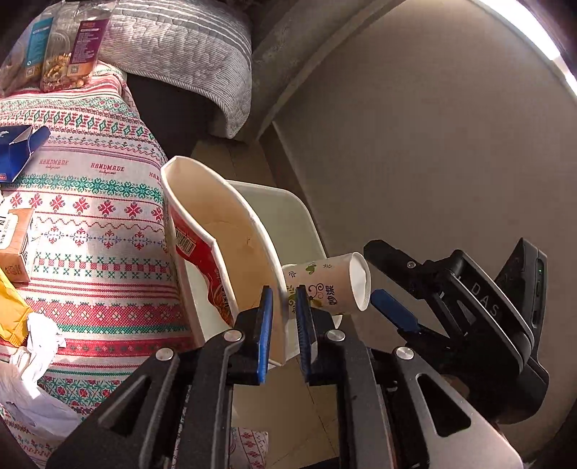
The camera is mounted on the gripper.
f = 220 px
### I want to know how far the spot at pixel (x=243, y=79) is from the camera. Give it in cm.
32cm or so.

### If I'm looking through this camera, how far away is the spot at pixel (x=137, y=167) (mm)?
Roughly 194mm.

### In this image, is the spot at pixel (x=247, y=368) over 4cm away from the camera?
Yes.

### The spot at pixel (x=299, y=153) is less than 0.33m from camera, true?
No.

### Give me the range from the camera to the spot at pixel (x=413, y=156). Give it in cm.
It's about 46cm away.

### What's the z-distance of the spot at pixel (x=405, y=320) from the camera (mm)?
About 165mm.

